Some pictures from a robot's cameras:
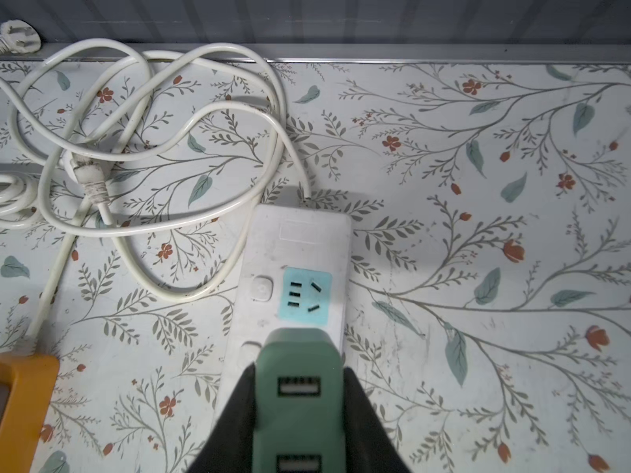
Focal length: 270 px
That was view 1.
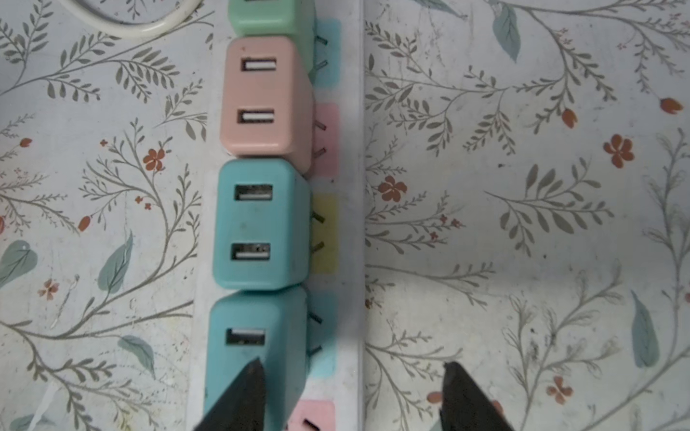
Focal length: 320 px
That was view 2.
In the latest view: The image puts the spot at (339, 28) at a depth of 158 mm.
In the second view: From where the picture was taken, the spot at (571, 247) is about 172 mm away.
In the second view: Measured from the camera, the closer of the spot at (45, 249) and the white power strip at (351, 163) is the white power strip at (351, 163).
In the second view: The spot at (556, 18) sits 183 mm from the camera.
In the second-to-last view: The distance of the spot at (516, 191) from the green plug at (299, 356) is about 239 mm.
